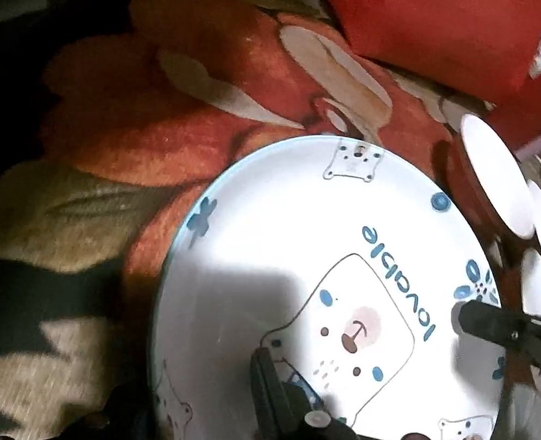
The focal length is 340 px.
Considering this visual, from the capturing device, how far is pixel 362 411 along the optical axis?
0.136 metres

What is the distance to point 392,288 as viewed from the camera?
0.536 ft

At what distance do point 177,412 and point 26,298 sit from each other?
77 mm

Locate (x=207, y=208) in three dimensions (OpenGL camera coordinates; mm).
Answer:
(-21, 4, -111)

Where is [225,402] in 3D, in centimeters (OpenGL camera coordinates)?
(-1.5, -6.6, -10.8)

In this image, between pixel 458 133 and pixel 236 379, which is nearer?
pixel 236 379

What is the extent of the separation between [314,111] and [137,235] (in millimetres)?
143

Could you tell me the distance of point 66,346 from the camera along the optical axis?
10.4 centimetres

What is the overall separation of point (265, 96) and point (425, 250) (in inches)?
5.14

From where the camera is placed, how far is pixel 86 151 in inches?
5.47

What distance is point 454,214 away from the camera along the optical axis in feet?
0.540

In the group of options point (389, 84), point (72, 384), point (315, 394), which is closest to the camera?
point (72, 384)

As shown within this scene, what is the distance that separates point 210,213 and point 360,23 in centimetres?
25.5

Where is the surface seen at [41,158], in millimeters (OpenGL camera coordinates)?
(-104, 33, -128)

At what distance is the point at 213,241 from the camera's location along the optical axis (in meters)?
0.118

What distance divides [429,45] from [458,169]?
0.133 metres

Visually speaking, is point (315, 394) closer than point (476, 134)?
Yes

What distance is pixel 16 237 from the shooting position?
0.110m

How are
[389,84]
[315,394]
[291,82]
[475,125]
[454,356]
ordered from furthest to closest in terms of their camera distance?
[389,84] > [475,125] > [291,82] > [454,356] > [315,394]

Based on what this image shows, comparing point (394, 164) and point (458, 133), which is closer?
point (394, 164)

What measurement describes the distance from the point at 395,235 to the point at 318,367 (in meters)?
0.080

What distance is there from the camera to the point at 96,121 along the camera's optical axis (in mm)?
147

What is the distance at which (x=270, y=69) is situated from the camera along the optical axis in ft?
0.712
